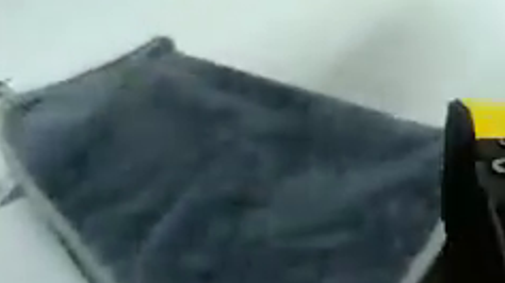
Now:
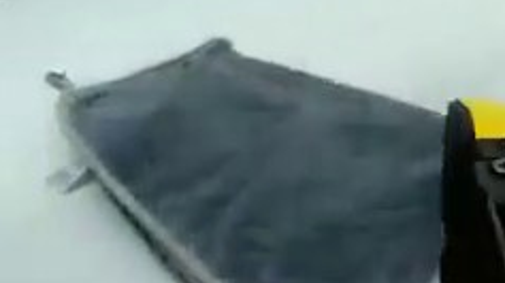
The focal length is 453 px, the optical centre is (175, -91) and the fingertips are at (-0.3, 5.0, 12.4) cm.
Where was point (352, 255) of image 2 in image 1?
[284, 282]
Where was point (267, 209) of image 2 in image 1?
[195, 227]
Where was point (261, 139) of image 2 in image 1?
[194, 148]
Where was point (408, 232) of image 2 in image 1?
[351, 253]
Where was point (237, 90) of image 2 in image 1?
[175, 93]
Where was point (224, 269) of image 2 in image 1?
out of view
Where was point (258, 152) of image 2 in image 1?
[191, 162]
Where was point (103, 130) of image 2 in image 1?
[35, 140]
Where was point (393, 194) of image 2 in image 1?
[335, 208]
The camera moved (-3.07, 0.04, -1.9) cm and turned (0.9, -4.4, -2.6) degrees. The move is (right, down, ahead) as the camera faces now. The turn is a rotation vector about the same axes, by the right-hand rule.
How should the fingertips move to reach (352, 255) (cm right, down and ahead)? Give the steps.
In image 1: (284, 282)
Lens distortion: large, but it has little effect on this depth
Corrected for the turn = (284, 282) rotated by (-0.9, 4.4, 2.6) degrees = (305, 308)
Disparity in y = 308 - 255 = 53 px
Pixels from centre = 308 - (-91) = 399 px
Depth = (focal length * move down - pixels from centre * move ahead) / disparity = (453 * 0.04 - 399 * (-1.9)) / 53 = (18.12 - (-758.1)) / 53 = 776.22 / 53 = 14.6 cm
Right of the camera ≈ 7.9 cm
Down from the camera ≈ 15.5 cm
From the fingertips = (right, down, depth) - fingertips = (7.9, 15.5, 14.6) - (-0.3, 5.0, 12.4) = (8.2, 10.5, 2.2) cm
Between the fingers? no
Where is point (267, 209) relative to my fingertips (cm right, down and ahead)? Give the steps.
In image 1: (195, 227)
Lens distortion: too large to triangulate
Estimated depth ≈ 18.9 cm
Right of the camera ≈ 4.7 cm
Down from the camera ≈ 15.2 cm
From the fingertips = (right, down, depth) - fingertips = (4.7, 15.2, 18.9) - (-0.3, 5.0, 12.4) = (5.0, 10.2, 6.5) cm
Between the fingers? no
